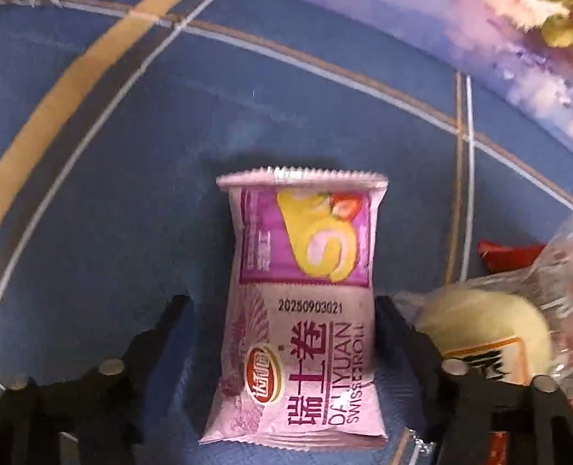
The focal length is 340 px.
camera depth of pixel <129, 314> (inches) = 4.6
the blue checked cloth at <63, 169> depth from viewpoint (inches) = 5.1
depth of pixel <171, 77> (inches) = 6.2
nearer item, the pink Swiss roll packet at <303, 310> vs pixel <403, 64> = pink Swiss roll packet at <303, 310>
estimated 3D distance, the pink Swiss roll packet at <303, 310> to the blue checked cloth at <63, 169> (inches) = 5.0
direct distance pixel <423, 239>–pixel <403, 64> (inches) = 5.0
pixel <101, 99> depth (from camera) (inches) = 5.8
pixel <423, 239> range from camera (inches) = 6.0
